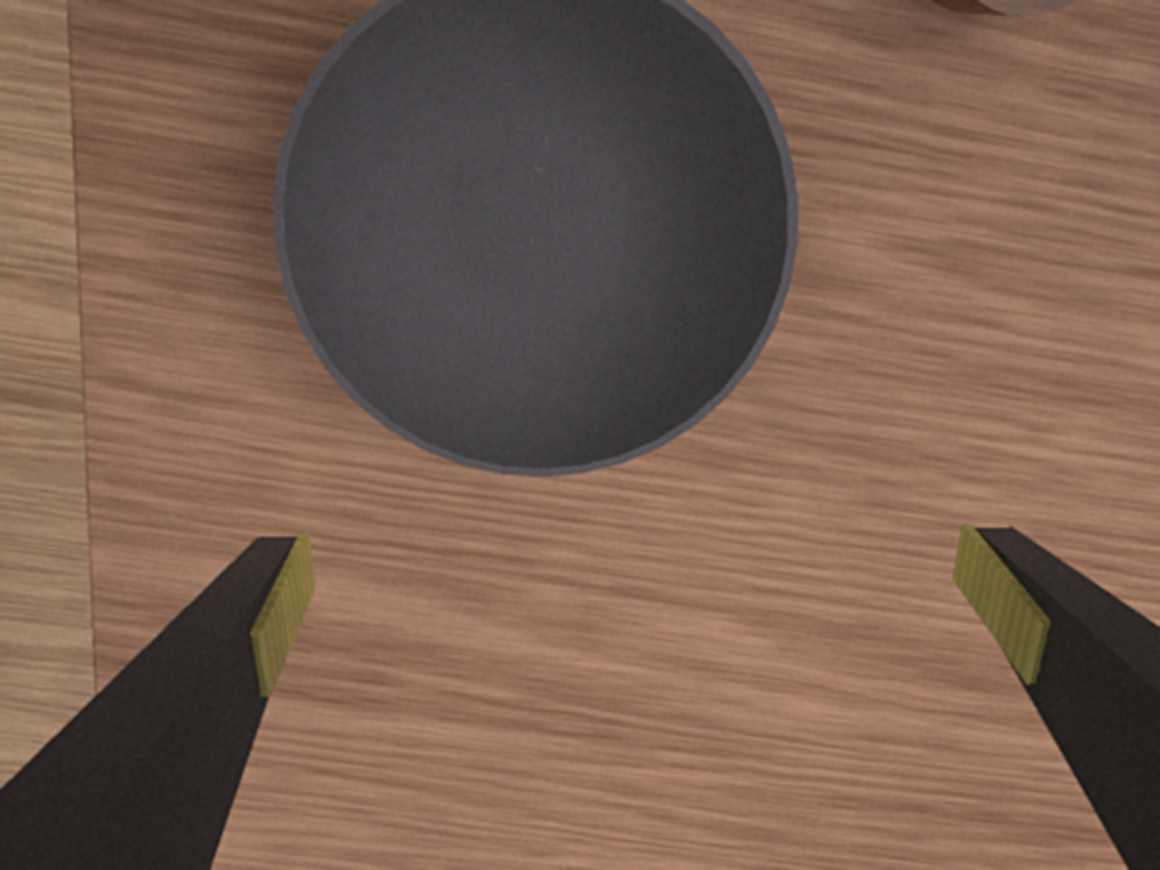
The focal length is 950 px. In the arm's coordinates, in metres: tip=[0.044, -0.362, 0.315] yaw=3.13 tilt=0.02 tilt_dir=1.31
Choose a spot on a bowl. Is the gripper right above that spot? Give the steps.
Bowl: pixel (535, 225)
Spot straight below the gripper: (588, 214)
Offset right in the image ≈ -0.018 m
Offset up in the image ≈ -0.003 m
Image right, in the arm's axes = (cos(yaw), sin(yaw)) = (cos(3.13), sin(3.13)) = (-1.000, 0.012)
Image up, in the arm's axes = (-sin(yaw), cos(yaw)) = (-0.012, -1.000)
Move = offset right * image right + offset up * image up = -0.018 * (-1.000, 0.012) + (-0.003) * (-0.012, -1.000) = (0.018, 0.003) m
New position = tip + move = (0.044, -0.362) + (0.018, 0.003) = (0.062, -0.359) m
Length of the move = sqrt(0.018^2 + 0.003^2) = 0.018 m
Lined up (within 0.02 m)? 0.018 < 0.02, so yes
